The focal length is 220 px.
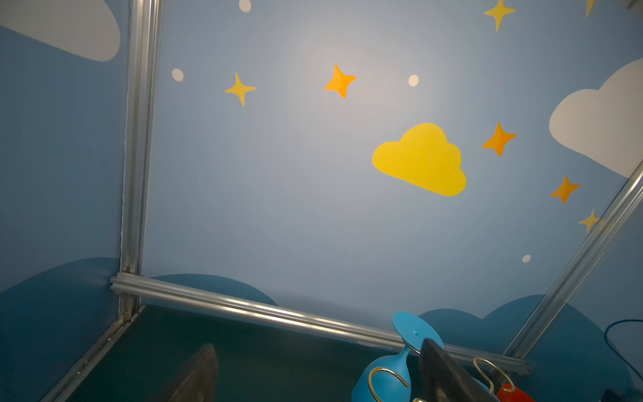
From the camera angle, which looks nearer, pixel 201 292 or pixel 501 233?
pixel 201 292

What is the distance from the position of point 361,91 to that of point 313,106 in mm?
101

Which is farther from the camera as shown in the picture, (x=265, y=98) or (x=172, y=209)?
(x=172, y=209)

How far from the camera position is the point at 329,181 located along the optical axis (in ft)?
1.709

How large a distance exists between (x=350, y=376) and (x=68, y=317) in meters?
0.606

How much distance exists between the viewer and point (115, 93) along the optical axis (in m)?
0.406

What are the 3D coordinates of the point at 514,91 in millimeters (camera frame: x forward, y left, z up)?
(490, -428, 268)

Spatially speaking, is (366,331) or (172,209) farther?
(366,331)

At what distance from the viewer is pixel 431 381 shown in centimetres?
8.1

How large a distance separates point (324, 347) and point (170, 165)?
0.561m

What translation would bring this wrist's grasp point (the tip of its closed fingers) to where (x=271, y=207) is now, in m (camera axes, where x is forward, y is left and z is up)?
(0.436, 0.106, 0.086)

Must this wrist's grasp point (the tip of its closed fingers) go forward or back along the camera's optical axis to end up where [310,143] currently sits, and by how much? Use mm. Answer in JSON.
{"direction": "forward", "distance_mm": 393}

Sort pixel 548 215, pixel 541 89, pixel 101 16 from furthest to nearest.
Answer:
pixel 548 215
pixel 541 89
pixel 101 16

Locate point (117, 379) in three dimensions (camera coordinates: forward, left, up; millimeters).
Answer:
(412, 365, -264)

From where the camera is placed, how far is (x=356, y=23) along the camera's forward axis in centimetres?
42.0

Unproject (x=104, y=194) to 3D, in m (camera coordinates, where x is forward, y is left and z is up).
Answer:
(0.447, 0.418, 0.055)

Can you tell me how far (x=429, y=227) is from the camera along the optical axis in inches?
23.16

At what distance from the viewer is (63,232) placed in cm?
38.8

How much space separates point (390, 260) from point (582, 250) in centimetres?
56.7

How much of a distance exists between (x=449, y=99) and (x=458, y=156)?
122 millimetres

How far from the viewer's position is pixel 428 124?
1.630 ft

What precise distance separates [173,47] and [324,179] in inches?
14.16

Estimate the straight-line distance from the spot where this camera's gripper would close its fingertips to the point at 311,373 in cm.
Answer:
53.3

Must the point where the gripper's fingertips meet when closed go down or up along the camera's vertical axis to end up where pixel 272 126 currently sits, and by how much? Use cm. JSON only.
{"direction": "up", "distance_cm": 23.8}

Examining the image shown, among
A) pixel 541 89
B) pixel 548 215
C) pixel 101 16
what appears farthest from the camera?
pixel 548 215

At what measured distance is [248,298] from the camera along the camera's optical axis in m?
0.615

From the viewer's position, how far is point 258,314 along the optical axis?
0.578m
